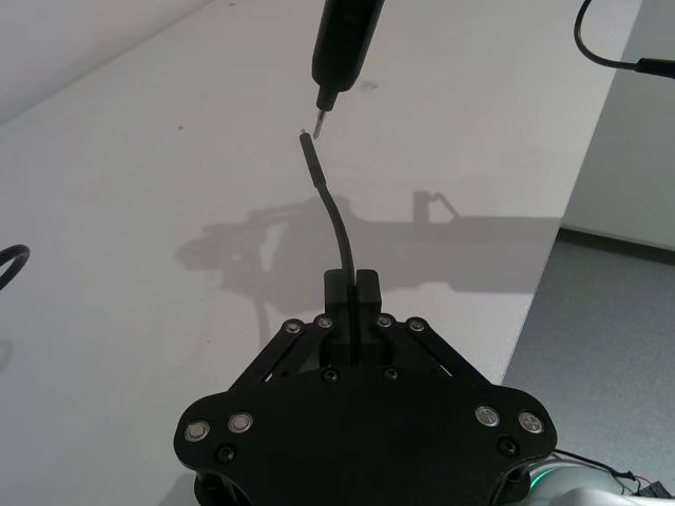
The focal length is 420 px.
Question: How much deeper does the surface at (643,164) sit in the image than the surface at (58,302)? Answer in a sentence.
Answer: The range offset of the surface at (643,164) beyond the surface at (58,302) is 700 millimeters.

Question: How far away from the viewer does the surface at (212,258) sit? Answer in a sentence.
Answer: The camera's distance to the surface at (212,258) comes out to 316 millimeters.

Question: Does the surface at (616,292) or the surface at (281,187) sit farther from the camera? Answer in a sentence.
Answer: In terms of distance to the camera, between the surface at (616,292) and the surface at (281,187) the larger belongs to the surface at (616,292).

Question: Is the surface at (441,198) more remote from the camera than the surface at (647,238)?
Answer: no

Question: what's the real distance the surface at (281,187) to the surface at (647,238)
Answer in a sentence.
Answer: The distance from the surface at (281,187) to the surface at (647,238) is 1207 millimeters.

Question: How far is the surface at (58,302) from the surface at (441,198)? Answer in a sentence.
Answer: The 3D distance between the surface at (58,302) and the surface at (441,198) comes to 305 millimeters.

